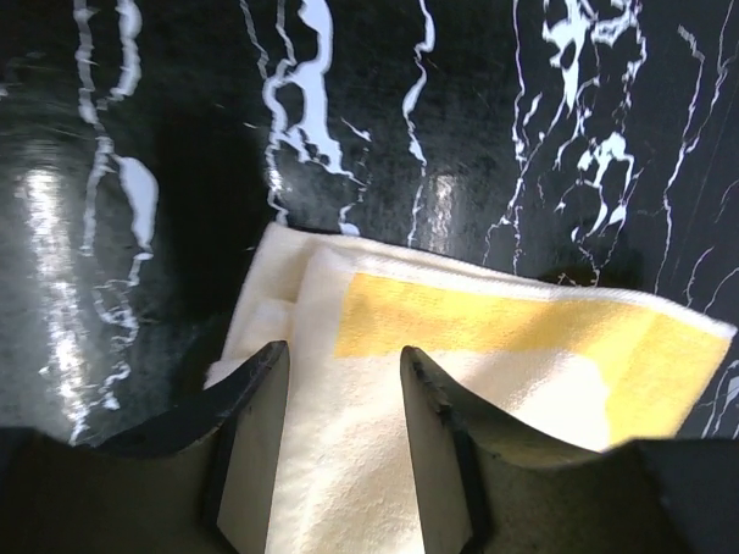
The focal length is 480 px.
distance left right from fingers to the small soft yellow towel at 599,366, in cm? 10.8 cm right.
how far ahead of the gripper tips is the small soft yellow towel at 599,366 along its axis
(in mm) Around 27 mm.
